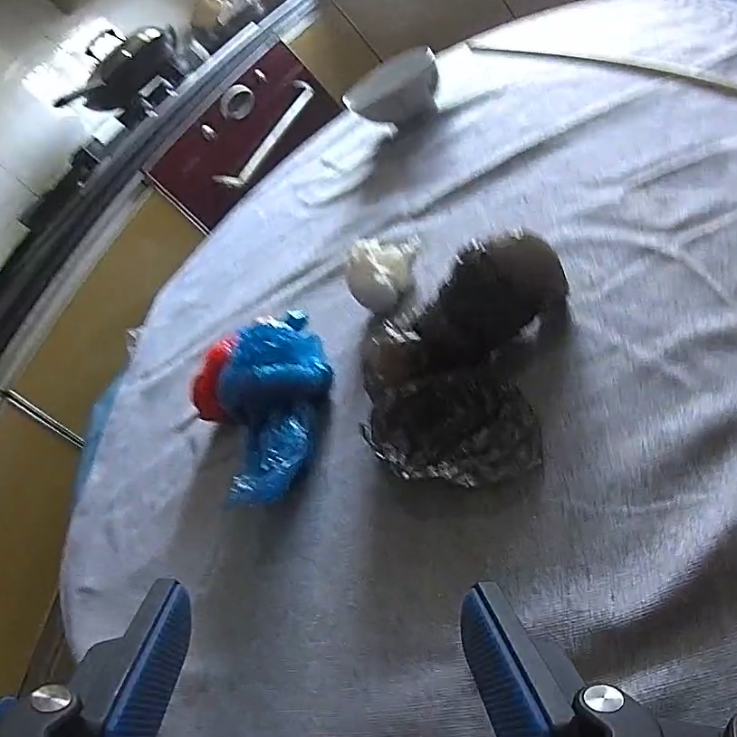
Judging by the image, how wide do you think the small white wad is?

It's about 4.7cm across.

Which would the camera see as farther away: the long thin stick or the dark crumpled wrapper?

The long thin stick, it's more distant.

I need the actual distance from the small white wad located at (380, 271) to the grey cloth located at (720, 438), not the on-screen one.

Just about 23.5cm.

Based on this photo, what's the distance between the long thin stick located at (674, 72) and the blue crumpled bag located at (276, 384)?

Looks like 40.2cm.

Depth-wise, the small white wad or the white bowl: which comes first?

Closer: the small white wad

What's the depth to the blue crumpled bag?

I'd say 32.5cm.

